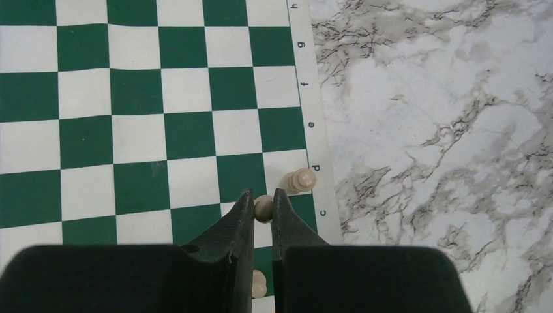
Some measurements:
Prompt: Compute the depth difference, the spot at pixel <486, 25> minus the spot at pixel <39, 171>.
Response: 96 mm

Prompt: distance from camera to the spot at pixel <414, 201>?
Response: 250 mm

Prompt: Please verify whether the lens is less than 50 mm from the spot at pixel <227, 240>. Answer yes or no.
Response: No

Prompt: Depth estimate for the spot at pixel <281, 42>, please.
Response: 247 mm

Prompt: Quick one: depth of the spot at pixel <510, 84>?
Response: 288 mm

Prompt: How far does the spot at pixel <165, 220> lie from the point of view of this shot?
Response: 209 mm

